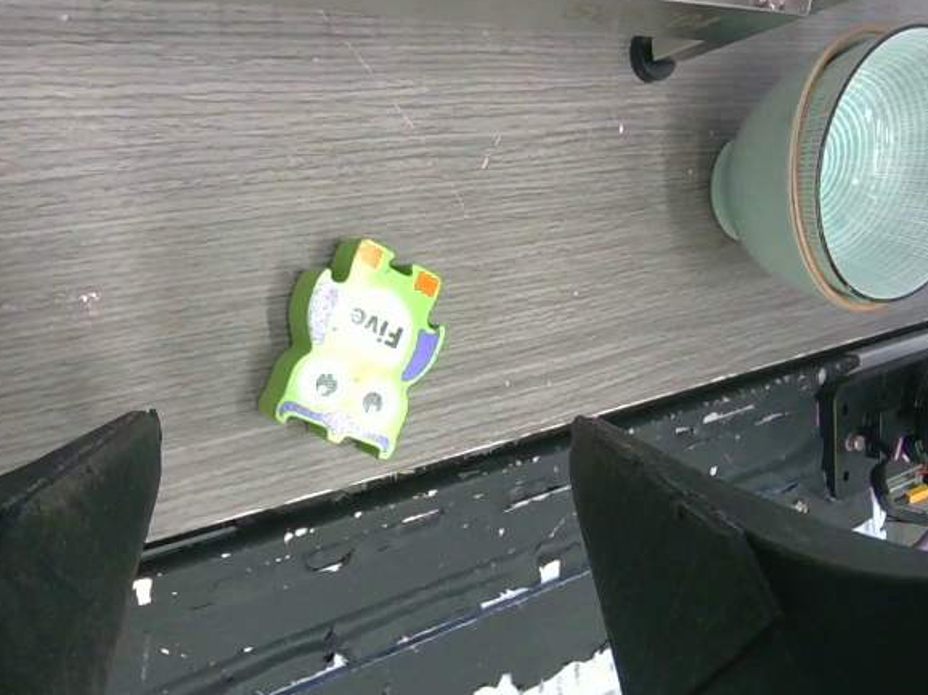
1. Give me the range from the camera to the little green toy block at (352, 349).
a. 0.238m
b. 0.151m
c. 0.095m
a.
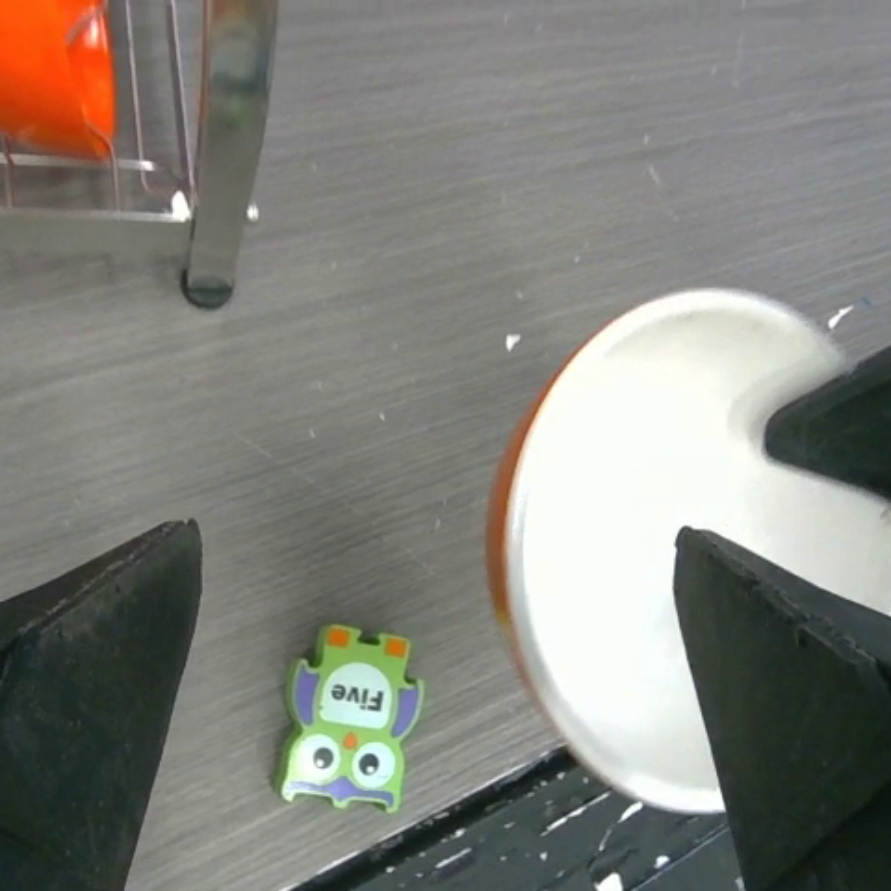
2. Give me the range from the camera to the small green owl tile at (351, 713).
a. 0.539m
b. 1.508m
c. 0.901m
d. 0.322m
d.
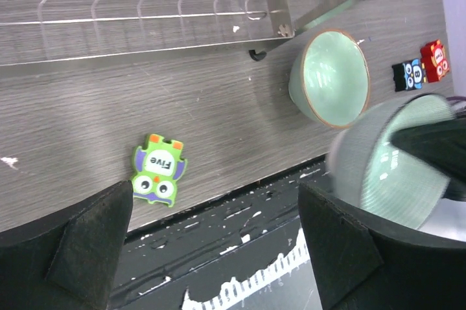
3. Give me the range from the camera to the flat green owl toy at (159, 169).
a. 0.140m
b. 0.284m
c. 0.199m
b.
